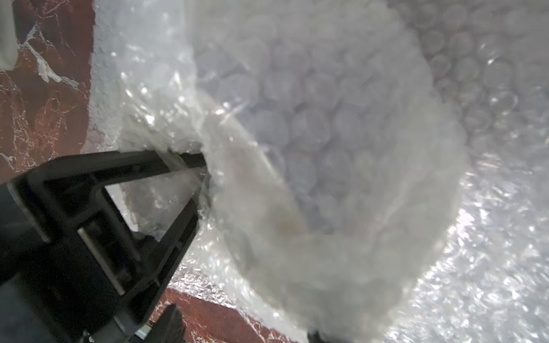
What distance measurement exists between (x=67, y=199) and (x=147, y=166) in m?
0.031

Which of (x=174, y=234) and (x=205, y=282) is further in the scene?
(x=205, y=282)

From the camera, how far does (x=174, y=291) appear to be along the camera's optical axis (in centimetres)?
27.7

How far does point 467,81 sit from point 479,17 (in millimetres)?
26

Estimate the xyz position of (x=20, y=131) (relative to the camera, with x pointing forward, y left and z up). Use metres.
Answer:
(0.308, 0.315, 0.046)

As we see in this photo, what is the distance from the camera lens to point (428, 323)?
0.184 m

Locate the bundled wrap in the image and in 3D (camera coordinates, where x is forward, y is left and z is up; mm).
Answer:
(499, 303), at (166, -120, -66)

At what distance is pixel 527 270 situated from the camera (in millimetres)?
157

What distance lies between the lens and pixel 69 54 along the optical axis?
241 mm

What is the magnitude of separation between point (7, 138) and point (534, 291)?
519 mm

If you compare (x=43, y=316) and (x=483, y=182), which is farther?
(x=483, y=182)

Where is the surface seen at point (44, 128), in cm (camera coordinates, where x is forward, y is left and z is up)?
(28.8, 26.4, 4.6)

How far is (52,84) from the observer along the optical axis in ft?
0.859

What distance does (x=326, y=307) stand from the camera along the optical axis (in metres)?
0.080

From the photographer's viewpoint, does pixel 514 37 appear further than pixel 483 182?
No

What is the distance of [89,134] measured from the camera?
0.260 meters

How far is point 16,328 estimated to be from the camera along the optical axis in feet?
0.214

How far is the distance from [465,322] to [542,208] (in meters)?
0.073
